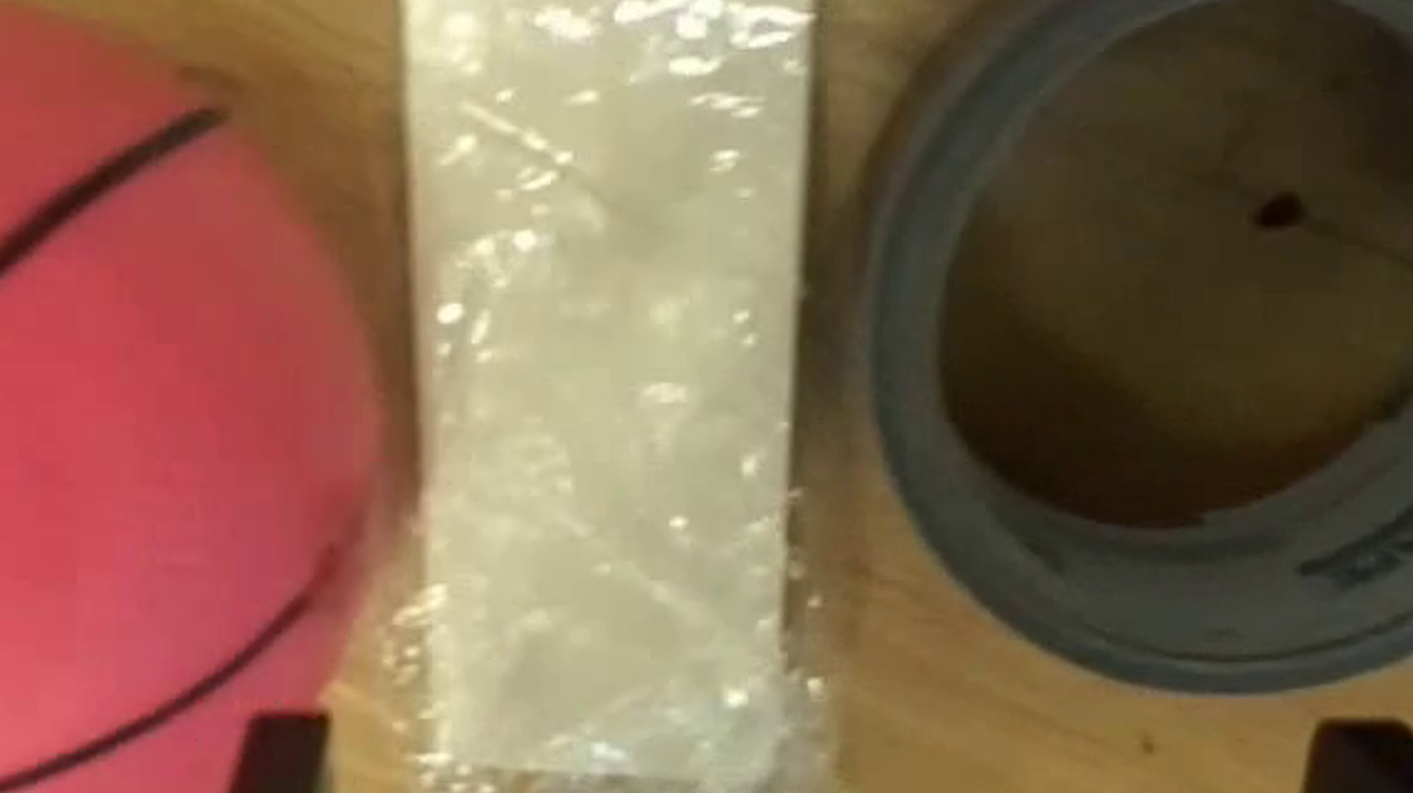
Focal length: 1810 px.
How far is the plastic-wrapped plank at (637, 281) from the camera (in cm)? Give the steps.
Real size: about 5.5 cm
Edges: (411, 281), (799, 281)
Size in pixels = 799 - 411 = 388 px
Depth = focal length * real size / size in pixels = 1810 * 5.5 / 388 = 25.7 cm
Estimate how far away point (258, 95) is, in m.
0.266
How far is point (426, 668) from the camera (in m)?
0.290
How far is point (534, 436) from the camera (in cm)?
26.7
